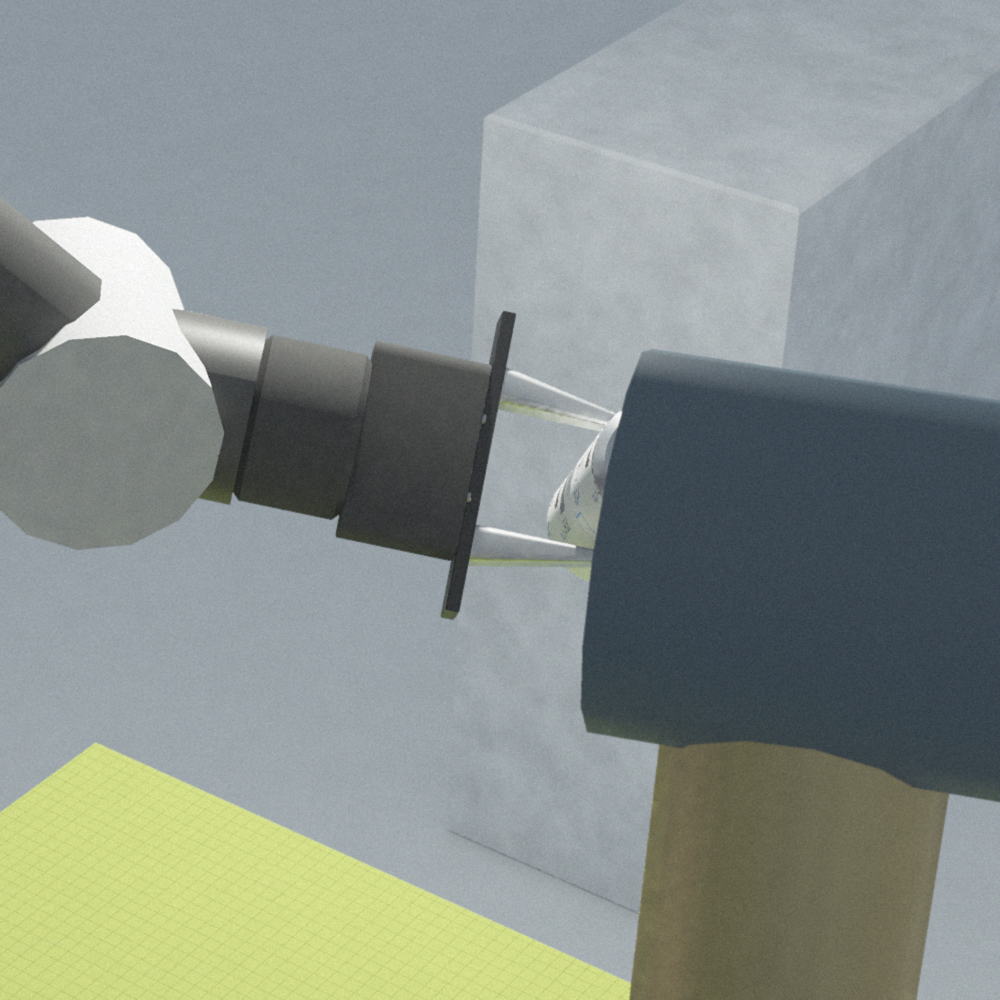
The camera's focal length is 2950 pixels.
<question>Camera-to-pixel (197, 507) range?</question>
<answer>11.5 ft</answer>
<question>From where this photo was taken, how far away is pixel (771, 707)?</question>
<answer>2.1 ft</answer>
<question>I want to know how far pixel (616, 897) is from the camera.</question>
<answer>9.5 ft</answer>
